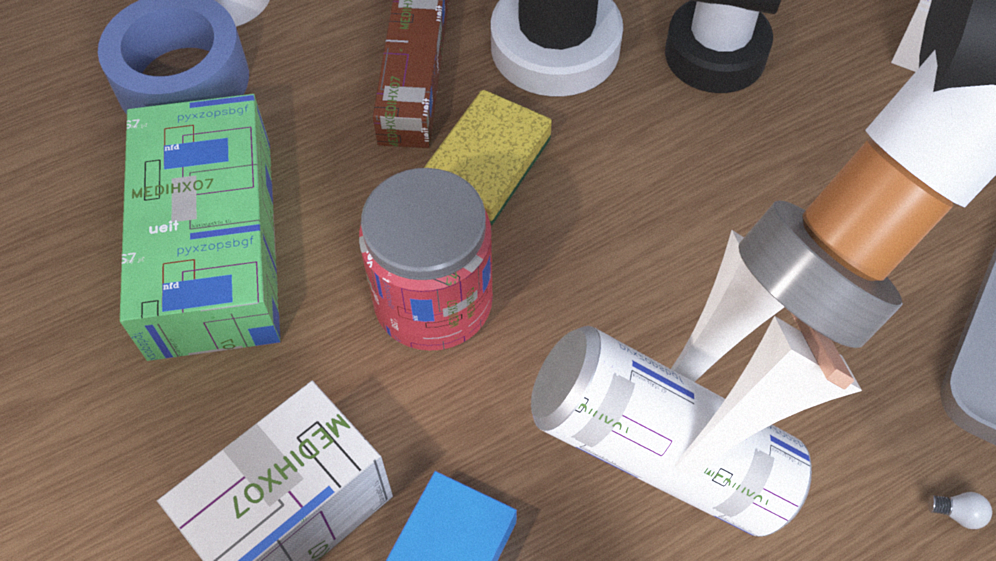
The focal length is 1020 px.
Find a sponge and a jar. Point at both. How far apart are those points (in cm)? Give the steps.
Sponge: at (494, 148), depth ≈ 80.7 cm
Jar: at (427, 258), depth ≈ 65.3 cm
Difference across the image ≈ 9.9 cm
Depth difference = 80.7 - 65.3 = 15.4 cm
Distance = √(difference across the image² + depth difference²) = √(9.9² + 15.4²) = 18.3 cm
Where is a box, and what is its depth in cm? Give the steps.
Location: (198, 229)
Edges: (187, 102), (201, 352)
Size in the image = √((201 - 187)² + (352 - 102)²) = 250 px
Actual size ≈ 19.5 cm
Distance from the camera = focal length · actual size / size in the image = 1020 · 19.5 / 250 = 79.6 cm
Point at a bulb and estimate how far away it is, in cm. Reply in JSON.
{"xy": [963, 509], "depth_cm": 66.5}
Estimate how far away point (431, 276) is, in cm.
65.7
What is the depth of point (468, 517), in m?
0.654
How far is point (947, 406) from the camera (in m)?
0.717
